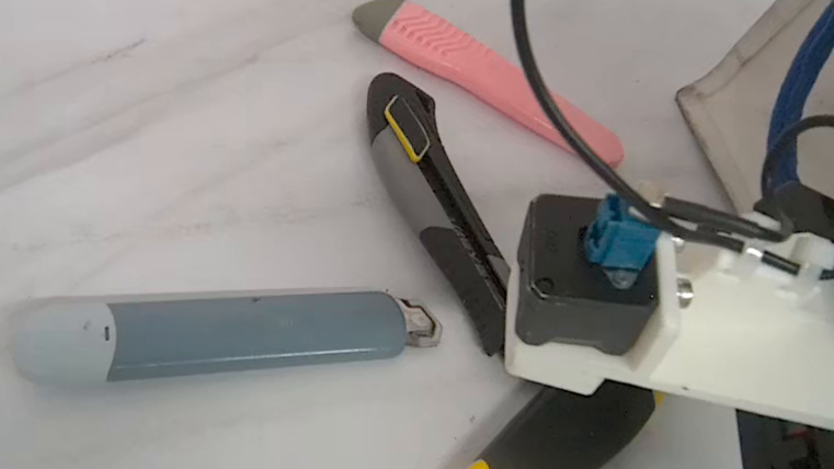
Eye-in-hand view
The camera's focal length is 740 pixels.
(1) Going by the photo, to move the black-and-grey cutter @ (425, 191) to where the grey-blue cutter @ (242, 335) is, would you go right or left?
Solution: left
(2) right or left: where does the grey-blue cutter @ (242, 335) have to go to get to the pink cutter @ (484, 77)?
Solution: right
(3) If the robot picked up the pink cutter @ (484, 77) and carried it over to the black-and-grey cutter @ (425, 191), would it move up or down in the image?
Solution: down
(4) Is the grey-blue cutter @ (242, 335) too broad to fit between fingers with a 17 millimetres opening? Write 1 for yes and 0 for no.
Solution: 1
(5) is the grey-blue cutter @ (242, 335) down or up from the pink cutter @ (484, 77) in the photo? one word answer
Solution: down
